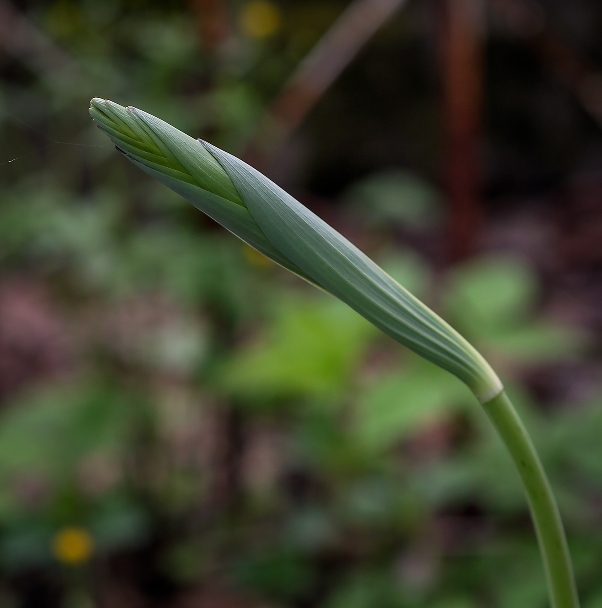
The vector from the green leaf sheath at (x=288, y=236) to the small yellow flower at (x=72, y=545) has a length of 264 mm.
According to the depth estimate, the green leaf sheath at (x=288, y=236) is 171 mm from the camera.
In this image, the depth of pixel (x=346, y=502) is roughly 422 mm.
